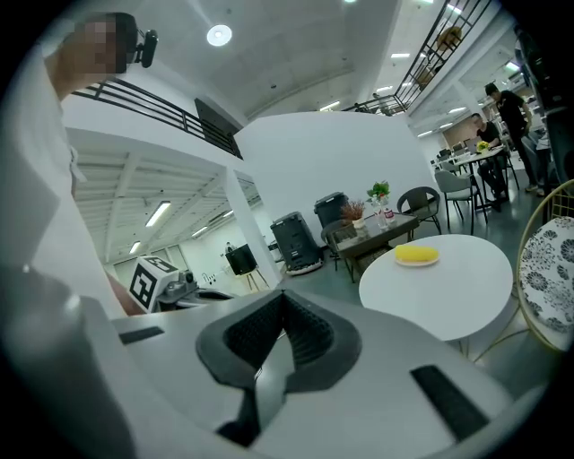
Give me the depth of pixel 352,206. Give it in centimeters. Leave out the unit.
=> 114.3
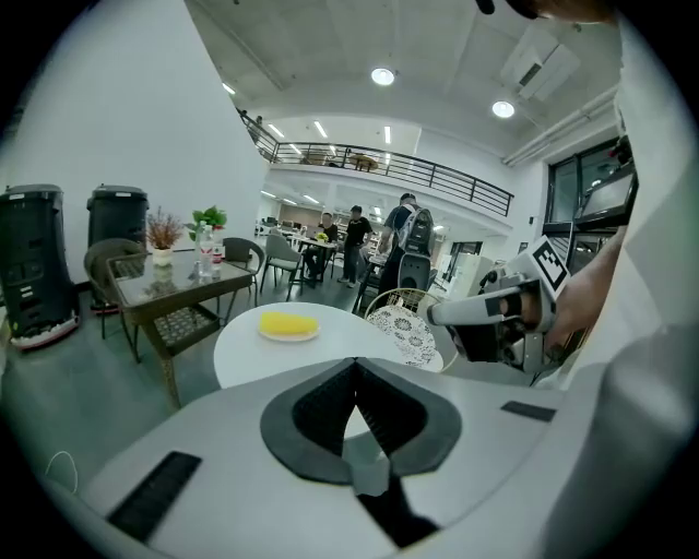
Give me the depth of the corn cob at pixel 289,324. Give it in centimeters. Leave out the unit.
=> 41.9
